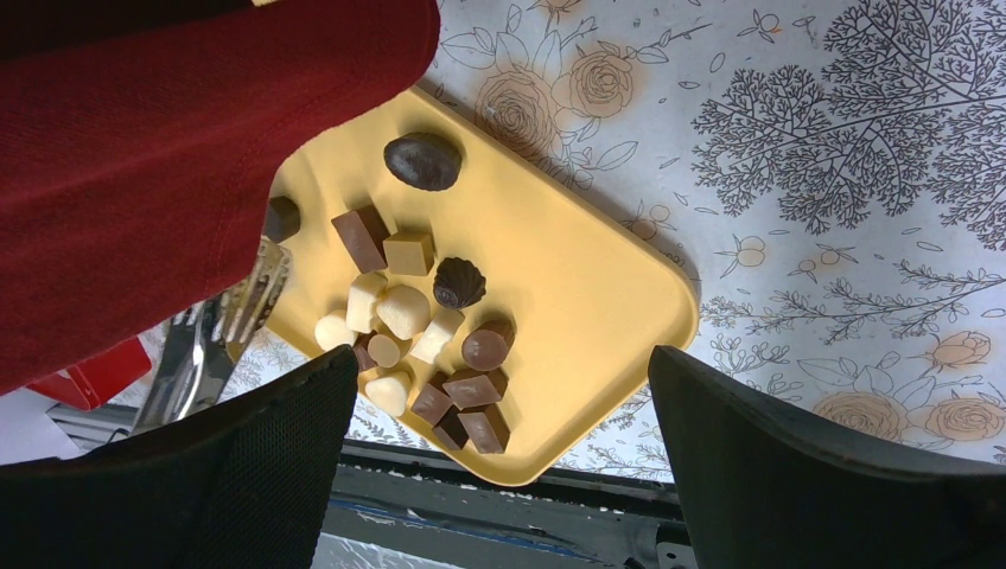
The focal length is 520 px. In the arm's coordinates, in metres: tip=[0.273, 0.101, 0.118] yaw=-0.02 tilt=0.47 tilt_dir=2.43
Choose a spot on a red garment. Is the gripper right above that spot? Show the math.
Red garment: pixel (156, 119)
Spot straight below the gripper: (593, 211)
Error right in the picture: about -0.057 m
Error up in the picture: about 0.072 m
Picture right, in the arm's axes = (cos(yaw), sin(yaw)) = (cos(-0.02), sin(-0.02)) = (1.000, -0.020)
Picture up, in the arm's axes = (-sin(yaw), cos(yaw)) = (0.020, 1.000)
Move = error right * picture right + error up * picture up = -0.057 * (1.000, -0.020) + 0.072 * (0.020, 1.000) = (-0.056, 0.073) m
New position = tip + move = (0.273, 0.101) + (-0.056, 0.073) = (0.217, 0.174) m
Length of the move = sqrt((-0.056)^2 + 0.073^2) = 0.092 m
Lined up (within 0.02 m)? 0.092 >= 0.02, so no
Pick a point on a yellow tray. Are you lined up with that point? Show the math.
Yellow tray: pixel (596, 296)
Spot straight below the gripper: (593, 211)
Error right in the picture: about 0.003 m
Error up in the picture: about -0.050 m
Picture right, in the arm's axes = (cos(yaw), sin(yaw)) = (cos(-0.02), sin(-0.02)) = (1.000, -0.020)
Picture up, in the arm's axes = (-sin(yaw), cos(yaw)) = (0.020, 1.000)
Move = error right * picture right + error up * picture up = 0.003 * (1.000, -0.020) + (-0.050) * (0.020, 1.000) = (0.002, -0.050) m
New position = tip + move = (0.273, 0.101) + (0.002, -0.050) = (0.275, 0.051) m
Length of the move = sqrt(0.002^2 + (-0.050)^2) = 0.050 m
Lined up (within 0.02 m)? 0.050 >= 0.02, so no
